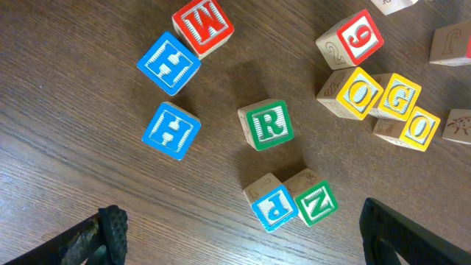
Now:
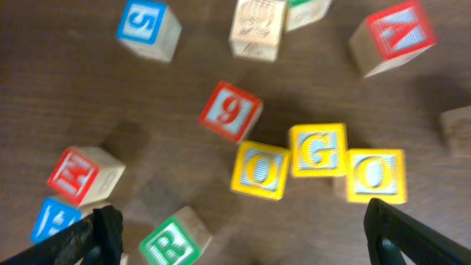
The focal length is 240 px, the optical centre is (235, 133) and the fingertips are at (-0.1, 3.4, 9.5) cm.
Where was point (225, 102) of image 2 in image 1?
[360, 29]
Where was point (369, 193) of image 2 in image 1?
[411, 138]
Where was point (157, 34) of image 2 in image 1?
out of view
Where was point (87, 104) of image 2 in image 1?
out of view
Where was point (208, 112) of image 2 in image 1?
[345, 29]
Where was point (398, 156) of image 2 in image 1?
[437, 122]
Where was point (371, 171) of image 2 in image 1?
[419, 125]
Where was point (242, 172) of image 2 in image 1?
[347, 90]
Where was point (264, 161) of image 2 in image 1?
[364, 89]
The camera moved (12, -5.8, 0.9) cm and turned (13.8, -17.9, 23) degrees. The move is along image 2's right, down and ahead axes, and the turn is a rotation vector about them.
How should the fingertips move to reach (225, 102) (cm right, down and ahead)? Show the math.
Same point in image 1: (360, 29)
Lens distortion: small
Corrected for the turn = (360, 29) rotated by (-13.8, 17.9, -23) degrees = (404, 19)
Shift in x = 404 - 225 = 179 px
Pixels from centre = 404 - 235 = 169 px
Depth = (focal length × move right - pixels from centre × move ahead) / shift = (240 × 12 - 169 × 0.9) / 179 = (2880 - 152.1) / 179 = 2727.9 / 179 = 15.2 cm
Right of the camera = (x - centre x) × depth / focal length = (225 - 235) × 15.2 / 240 = -0.6 cm
Down from the camera = (y - centre y) × depth / focal length = (102 - 133) × 15.2 / 240 = -2.0 cm
From the fingertips = (right, down, depth) - fingertips = (-0.6, -2.0, 15.2) - (-0.1, 3.4, 9.5) = (-0.5, -5.4, 5.7) cm
Between the fingers? no
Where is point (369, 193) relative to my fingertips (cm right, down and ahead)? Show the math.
Same point in image 1: (411, 138)
Lens distortion: small
Corrected for the turn = (411, 138) rotated by (-13.8, 17.9, -23) degrees = (558, 94)
Shift in x = 558 - 369 = 189 px
Pixels from centre = 558 - 235 = 323 px
Depth = (focal length × move right - pixels from centre × move ahead) / shift = (240 × 12 - 323 × 0.9) / 189 = (2880 - 290.7) / 189 = 2589.3 / 189 = 13.7 cm
Right of the camera = (x - centre x) × depth / focal length = (369 - 235) × 13.7 / 240 = 7.6 cm
Down from the camera = (y - centre y) × depth / focal length = (193 - 133) × 13.7 / 240 = 3.4 cm
From the fingertips = (right, down, depth) - fingertips = (7.6, 3.4, 13.7) - (-0.1, 3.4, 9.5) = (7.7, 0.0, 4.2) cm
Between the fingers? no
